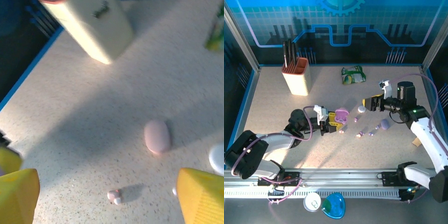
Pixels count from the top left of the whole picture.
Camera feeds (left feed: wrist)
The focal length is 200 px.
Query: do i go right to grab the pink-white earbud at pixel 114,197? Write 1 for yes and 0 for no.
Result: 1
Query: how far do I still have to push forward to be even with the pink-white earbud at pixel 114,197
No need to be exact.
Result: 16 centimeters
